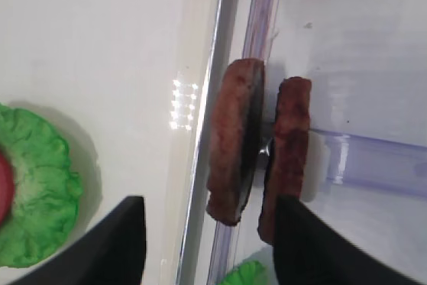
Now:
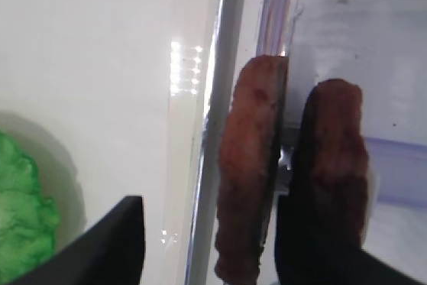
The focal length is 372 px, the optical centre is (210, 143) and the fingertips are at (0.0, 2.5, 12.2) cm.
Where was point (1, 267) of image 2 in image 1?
[30, 231]
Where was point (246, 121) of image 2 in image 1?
[229, 96]
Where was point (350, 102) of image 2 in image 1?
[302, 88]
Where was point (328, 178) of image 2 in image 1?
[283, 130]
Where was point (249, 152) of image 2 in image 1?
[231, 115]
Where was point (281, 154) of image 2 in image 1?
[261, 143]
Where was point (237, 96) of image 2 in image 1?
[224, 81]
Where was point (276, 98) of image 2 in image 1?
[251, 82]
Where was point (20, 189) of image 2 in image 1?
[53, 165]
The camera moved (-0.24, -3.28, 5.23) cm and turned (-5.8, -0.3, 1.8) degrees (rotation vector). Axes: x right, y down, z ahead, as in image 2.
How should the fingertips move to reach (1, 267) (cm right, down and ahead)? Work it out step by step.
Match in image 1: (30, 231)
Lens distortion: small
Corrected for the turn = (30, 231) rotated by (5.8, 0.3, -1.8) degrees = (38, 197)
Parallax in y = 197 - 267 = -70 px
Pixels from centre = 197 - 143 = 54 px
Depth = (focal length * move down - pixels from centre * move ahead) / parallax = (372 * (-3.28) - 54 * 5.23) / (-70) = (-1220.16 - 282.42) / (-70) = -1502.58 / (-70) = 21.5 cm
Right of the camera = (x - centre x) * depth / focal length = (1 - 210) * 21.5 / 372 = -12.1 cm
Down from the camera = (y - centre y) * depth / focal length = (267 - 143) * 21.5 / 372 = 7.2 cm
Offset = (right, down, depth) - fingertips = (-12.1, 7.2, 21.5) - (0.0, 2.5, 12.2) = (-12.1, 4.7, 9.3) cm
Would the fingertips close on that exact spot? no
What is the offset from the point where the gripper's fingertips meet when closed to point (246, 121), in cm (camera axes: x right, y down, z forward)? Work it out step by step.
Match in image 1: (229, 96)
Lens distortion: small
Corrected for the turn = (229, 96) rotated by (5.8, 0.3, -1.8) degrees = (229, 56)
Parallax in y = 56 - 121 = -65 px
Pixels from centre = 56 - 143 = -87 px
Depth = (focal length * move down - pixels from centre * move ahead) / parallax = (372 * (-3.28) - (-87) * 5.23) / (-65) = (-1220.16 - (-455.01)) / (-65) = -765.15 / (-65) = 11.8 cm
Right of the camera = (x - centre x) * depth / focal length = (246 - 210) * 11.8 / 372 = 1.1 cm
Down from the camera = (y - centre y) * depth / focal length = (121 - 143) * 11.8 / 372 = -0.7 cm
Offset = (right, down, depth) - fingertips = (1.1, -0.7, 11.8) - (0.0, 2.5, 12.2) = (1.1, -3.2, -0.4) cm
Would the fingertips close on that exact spot? no
